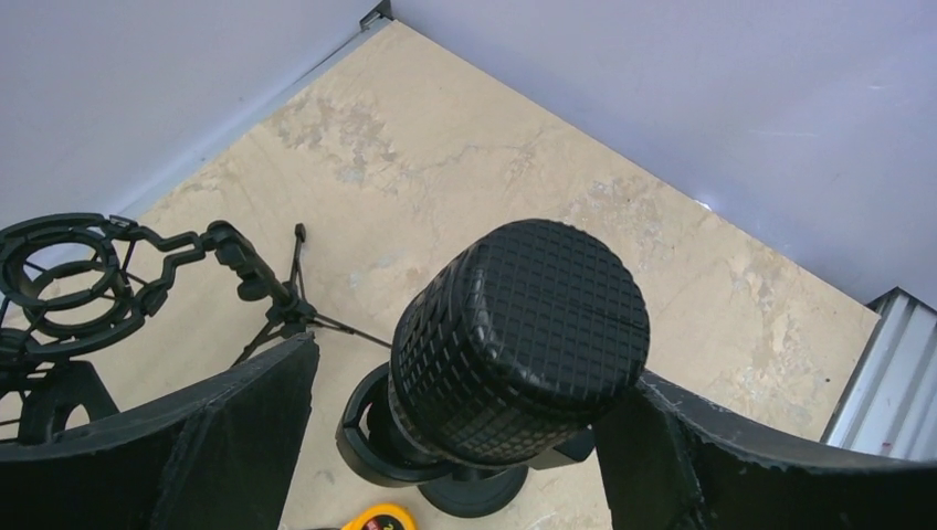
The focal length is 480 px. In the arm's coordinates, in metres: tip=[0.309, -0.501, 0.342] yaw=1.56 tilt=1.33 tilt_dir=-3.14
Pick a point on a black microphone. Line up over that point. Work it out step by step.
Black microphone: at (522, 336)
Where the gripper would land: (470, 459)
Gap right in the picture: about 0.016 m
Gap up in the picture: about -0.022 m, ignoring height (the point only appears above the landing spot because of the viewpoint)
Picture right, in the arm's axes = (cos(yaw), sin(yaw)) = (cos(1.56), sin(1.56)) = (0.011, 1.000)
Picture up, in the arm's axes = (-sin(yaw), cos(yaw)) = (-1.000, 0.011)
Move = gap right * picture right + gap up * picture up = 0.016 * (0.011, 1.000) + (-0.022) * (-1.000, 0.011) = (0.022, 0.016) m
Goal = tip + move = (0.309, -0.501) + (0.022, 0.016) = (0.331, -0.485) m
Length of the move = sqrt(0.022^2 + 0.016^2) = 0.027 m
Lined up to begin with (within 0.02 m)? 0.027 >= 0.02, so no
